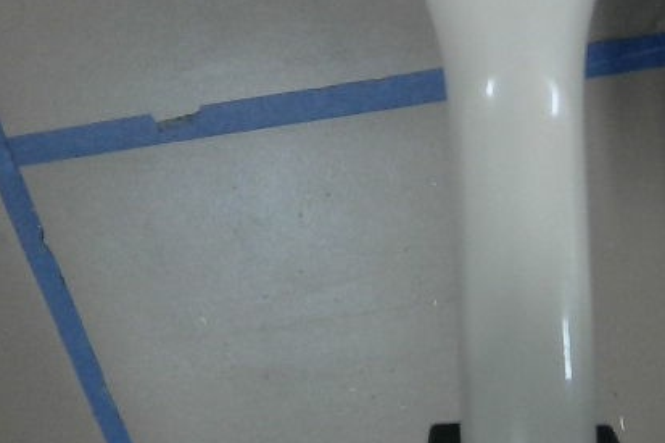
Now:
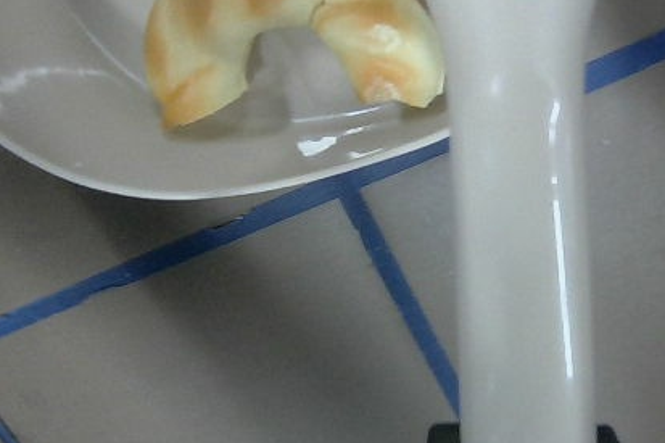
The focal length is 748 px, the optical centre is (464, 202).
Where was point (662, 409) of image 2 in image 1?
out of view
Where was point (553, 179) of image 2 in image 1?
moved
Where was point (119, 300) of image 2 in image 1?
out of view
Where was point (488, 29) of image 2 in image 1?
moved
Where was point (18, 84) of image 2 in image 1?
out of view
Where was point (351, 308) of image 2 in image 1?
out of view
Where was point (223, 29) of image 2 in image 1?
out of view
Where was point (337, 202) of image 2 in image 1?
out of view
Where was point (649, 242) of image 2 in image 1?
out of view
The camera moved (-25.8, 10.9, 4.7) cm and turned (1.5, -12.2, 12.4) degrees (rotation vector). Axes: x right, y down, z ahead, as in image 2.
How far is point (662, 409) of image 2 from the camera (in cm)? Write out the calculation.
Match in image 1: out of view, so can't triangulate
Estimated depth ≈ 30.8 cm
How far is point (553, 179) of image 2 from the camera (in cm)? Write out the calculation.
Match in image 1: it moved, so can't triangulate
Estimated depth ≈ 12.1 cm
